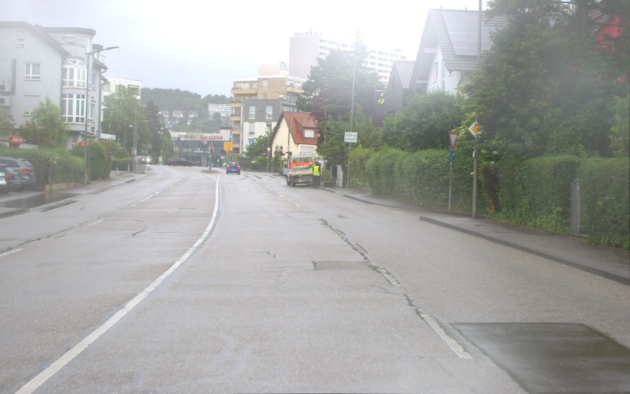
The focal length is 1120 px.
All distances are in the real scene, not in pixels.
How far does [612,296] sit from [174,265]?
7179 millimetres

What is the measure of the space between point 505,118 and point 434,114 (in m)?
16.7

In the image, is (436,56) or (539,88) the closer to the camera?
(539,88)

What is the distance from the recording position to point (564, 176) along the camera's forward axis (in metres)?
26.1

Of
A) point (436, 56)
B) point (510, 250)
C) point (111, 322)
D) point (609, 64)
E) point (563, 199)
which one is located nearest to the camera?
point (111, 322)

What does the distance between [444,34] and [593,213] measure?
47.8m

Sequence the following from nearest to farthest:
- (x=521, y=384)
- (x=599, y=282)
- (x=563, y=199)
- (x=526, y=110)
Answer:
(x=521, y=384), (x=599, y=282), (x=563, y=199), (x=526, y=110)

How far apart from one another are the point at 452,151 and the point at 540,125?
50.2 ft

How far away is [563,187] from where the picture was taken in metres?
26.2

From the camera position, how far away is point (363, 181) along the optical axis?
233 feet

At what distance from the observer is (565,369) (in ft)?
29.4

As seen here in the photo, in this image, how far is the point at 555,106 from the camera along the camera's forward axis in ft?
98.4

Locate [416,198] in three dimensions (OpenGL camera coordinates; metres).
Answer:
(4.57, -0.23, -49.78)

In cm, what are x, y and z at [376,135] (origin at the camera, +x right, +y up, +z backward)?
(441, 395, -7772)

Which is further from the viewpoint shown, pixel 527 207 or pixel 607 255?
pixel 527 207

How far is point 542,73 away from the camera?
30.5m

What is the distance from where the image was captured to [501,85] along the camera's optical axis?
3204cm

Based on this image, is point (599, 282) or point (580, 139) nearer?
point (599, 282)

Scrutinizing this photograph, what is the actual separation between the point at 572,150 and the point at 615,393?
791 inches

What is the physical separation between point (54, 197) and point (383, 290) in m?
44.9

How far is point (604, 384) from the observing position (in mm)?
8298

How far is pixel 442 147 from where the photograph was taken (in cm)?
4938

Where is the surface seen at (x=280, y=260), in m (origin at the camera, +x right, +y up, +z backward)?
(-0.56, -1.14, -19.13)
